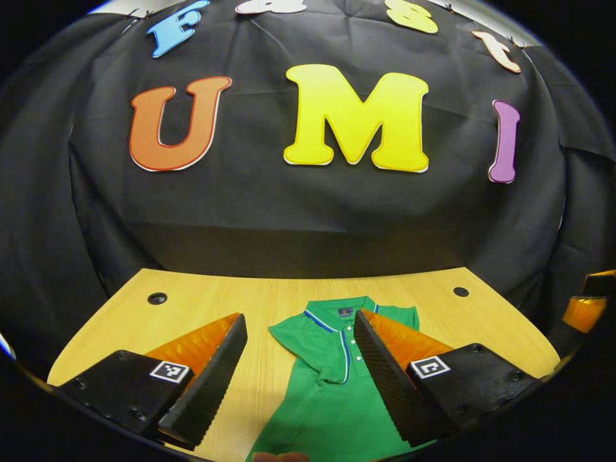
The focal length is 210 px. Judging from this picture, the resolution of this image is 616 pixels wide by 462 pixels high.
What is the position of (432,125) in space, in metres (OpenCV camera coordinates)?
(0.278, -0.271, 0.340)

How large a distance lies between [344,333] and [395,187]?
1.177ft

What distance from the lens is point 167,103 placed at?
0.993ft

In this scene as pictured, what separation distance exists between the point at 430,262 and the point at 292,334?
42.9cm

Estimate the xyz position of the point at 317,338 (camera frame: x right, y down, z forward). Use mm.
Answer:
(18, 237, 348)

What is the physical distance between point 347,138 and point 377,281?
428 millimetres

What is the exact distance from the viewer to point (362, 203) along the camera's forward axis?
0.41 metres

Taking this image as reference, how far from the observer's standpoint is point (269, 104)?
12.94 inches

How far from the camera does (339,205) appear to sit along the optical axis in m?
0.41

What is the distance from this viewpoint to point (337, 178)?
39.1 centimetres

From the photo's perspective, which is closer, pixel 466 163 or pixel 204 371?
pixel 204 371

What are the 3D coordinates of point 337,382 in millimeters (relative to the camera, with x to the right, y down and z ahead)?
(47, 279, 246)

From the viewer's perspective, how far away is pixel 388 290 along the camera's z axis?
1.655 feet

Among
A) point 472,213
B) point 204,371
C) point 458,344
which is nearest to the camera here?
point 204,371

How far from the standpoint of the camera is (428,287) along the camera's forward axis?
513 mm

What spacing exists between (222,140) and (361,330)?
1.381 feet

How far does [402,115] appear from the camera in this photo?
1.091 feet

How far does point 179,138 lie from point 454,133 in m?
0.63

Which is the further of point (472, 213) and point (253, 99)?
point (472, 213)

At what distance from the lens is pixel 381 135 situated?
0.36 meters

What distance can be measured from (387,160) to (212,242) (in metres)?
0.44

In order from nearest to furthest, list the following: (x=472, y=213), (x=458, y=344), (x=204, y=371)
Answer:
(x=204, y=371) → (x=458, y=344) → (x=472, y=213)
